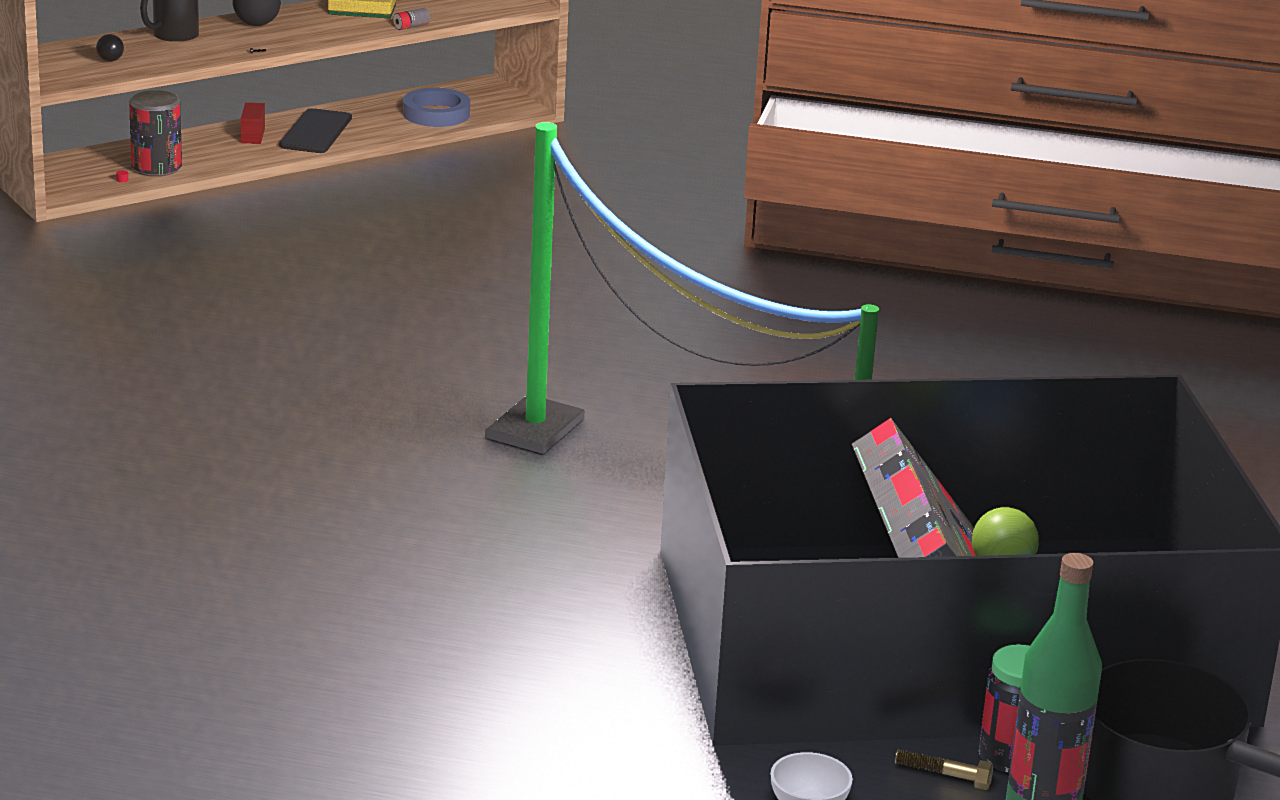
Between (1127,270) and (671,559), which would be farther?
(1127,270)

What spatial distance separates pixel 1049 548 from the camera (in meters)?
3.326

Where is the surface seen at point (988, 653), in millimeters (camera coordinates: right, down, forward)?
(363, 264, 2924)

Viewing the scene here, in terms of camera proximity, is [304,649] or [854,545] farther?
[854,545]

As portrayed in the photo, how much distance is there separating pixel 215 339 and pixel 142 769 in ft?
3.212

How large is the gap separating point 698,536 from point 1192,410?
62.0cm

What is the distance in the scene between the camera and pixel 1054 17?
3797mm

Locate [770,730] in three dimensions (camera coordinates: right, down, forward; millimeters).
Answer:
(136, 345, 2934)

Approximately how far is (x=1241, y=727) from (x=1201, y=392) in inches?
35.63

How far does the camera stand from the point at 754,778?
2884 mm

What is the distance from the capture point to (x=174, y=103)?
4106 mm

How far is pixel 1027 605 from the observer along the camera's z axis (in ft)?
9.523

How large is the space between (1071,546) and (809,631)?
1.859 feet

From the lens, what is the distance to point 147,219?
4.039m

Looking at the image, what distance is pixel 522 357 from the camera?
370.8cm

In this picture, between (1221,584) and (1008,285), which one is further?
(1008,285)

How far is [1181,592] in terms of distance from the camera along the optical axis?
114.97 inches
